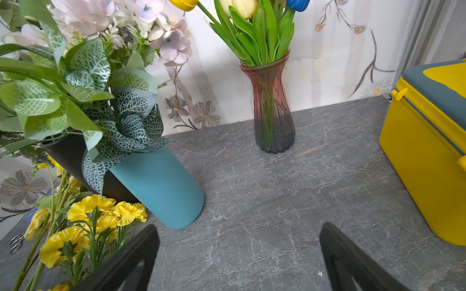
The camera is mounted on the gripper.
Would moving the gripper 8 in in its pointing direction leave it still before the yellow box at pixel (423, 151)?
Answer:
No
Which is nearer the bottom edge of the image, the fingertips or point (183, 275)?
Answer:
Point (183, 275)
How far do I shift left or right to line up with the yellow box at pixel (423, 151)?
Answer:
Right by 27.9 cm
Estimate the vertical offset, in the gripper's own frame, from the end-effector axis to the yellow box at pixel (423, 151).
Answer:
Down by 3.4 cm
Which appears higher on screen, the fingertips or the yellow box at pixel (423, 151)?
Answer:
The yellow box at pixel (423, 151)
